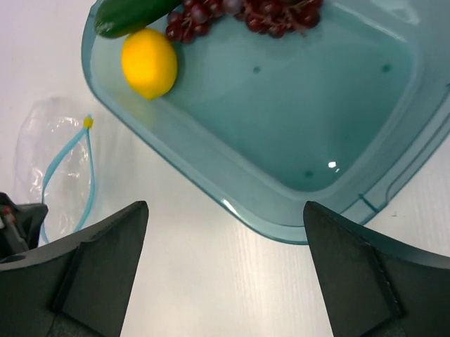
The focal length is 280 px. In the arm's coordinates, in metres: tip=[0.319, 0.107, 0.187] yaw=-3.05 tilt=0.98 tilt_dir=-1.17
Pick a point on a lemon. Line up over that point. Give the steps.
Lemon: at (149, 56)
Going straight down, the gripper lands at: (291, 194)
Gap right in the image ~ -0.147 m
Gap up in the image ~ 0.160 m
Image right, in the arm's axes = (cos(yaw), sin(yaw)) = (cos(-3.05), sin(-3.05)) = (-0.996, -0.091)
Image up, in the arm's axes = (-sin(yaw), cos(yaw)) = (0.091, -0.996)
Move = gap right * image right + gap up * image up = -0.147 * (-0.996, -0.091) + 0.160 * (0.091, -0.996) = (0.161, -0.146) m
Target = tip + move = (0.319, 0.107) + (0.161, -0.146) = (0.480, -0.039) m
Length of the move = sqrt(0.161**2 + (-0.146)**2) = 0.217 m
Lined up already (within 0.02 m)? 0.217 >= 0.02, so no
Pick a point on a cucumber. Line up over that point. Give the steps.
Cucumber: at (119, 17)
Going straight down, the gripper lands at: (291, 194)
Gap right in the image ~ -0.165 m
Gap up in the image ~ 0.196 m
Image right, in the arm's axes = (cos(yaw), sin(yaw)) = (cos(-3.05), sin(-3.05)) = (-0.996, -0.091)
Image up, in the arm's axes = (-sin(yaw), cos(yaw)) = (0.091, -0.996)
Move = gap right * image right + gap up * image up = -0.165 * (-0.996, -0.091) + 0.196 * (0.091, -0.996) = (0.182, -0.180) m
Target = tip + move = (0.319, 0.107) + (0.182, -0.180) = (0.501, -0.073) m
Length of the move = sqrt(0.182**2 + (-0.180)**2) = 0.256 m
Lined up already (within 0.02 m)? 0.256 >= 0.02, so no
